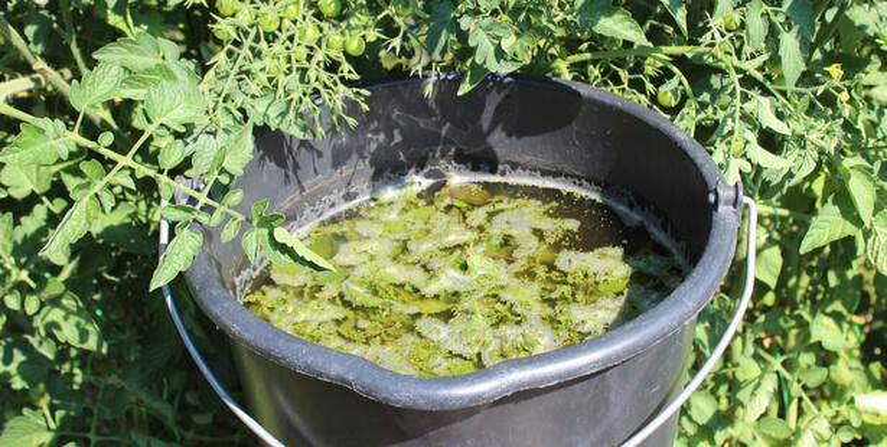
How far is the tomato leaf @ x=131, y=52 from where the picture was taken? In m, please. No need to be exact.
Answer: 0.75 meters
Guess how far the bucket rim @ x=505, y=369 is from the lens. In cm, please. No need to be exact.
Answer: 59 centimeters
